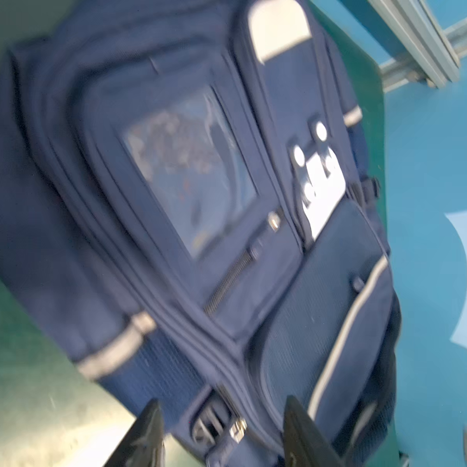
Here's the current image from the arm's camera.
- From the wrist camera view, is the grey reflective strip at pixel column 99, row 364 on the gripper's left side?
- Yes
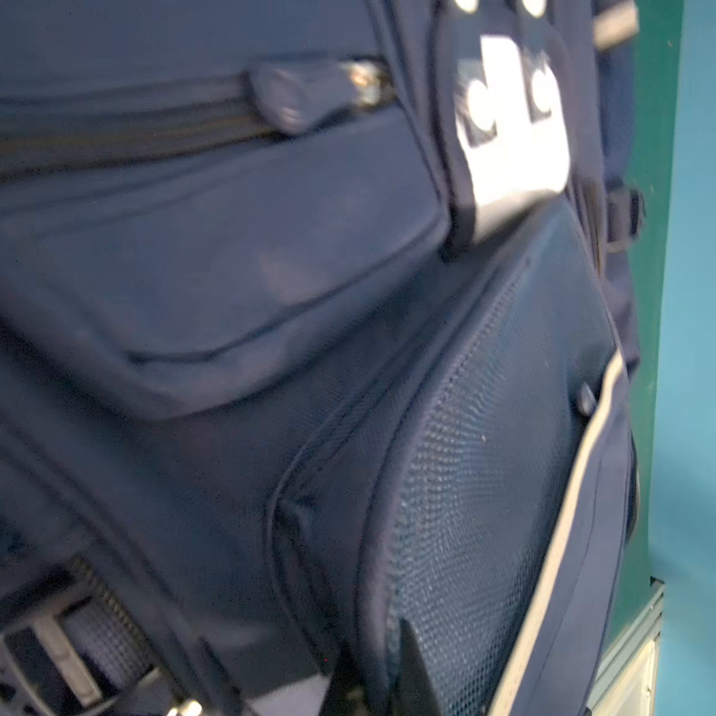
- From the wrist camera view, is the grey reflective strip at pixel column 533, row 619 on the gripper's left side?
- No
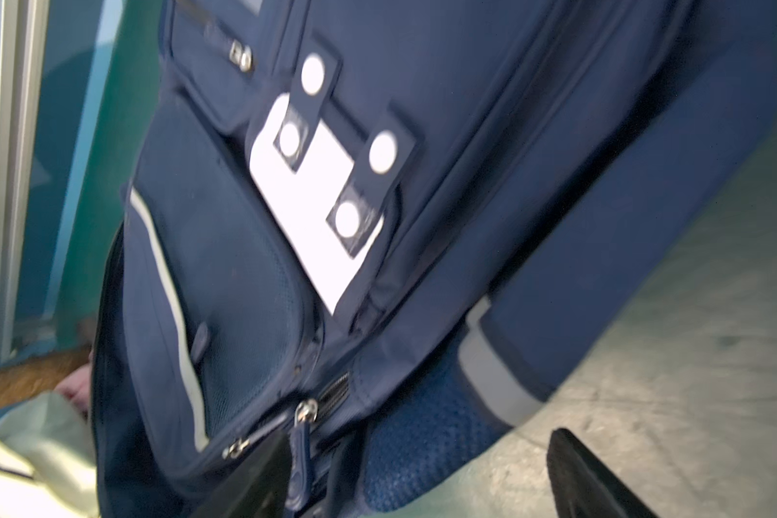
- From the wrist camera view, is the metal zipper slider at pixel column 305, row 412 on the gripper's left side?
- Yes
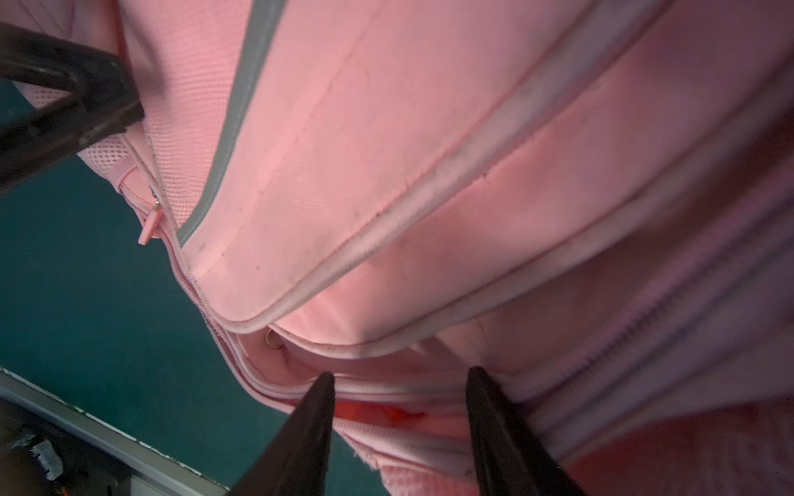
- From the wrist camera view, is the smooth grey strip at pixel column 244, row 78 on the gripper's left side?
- Yes
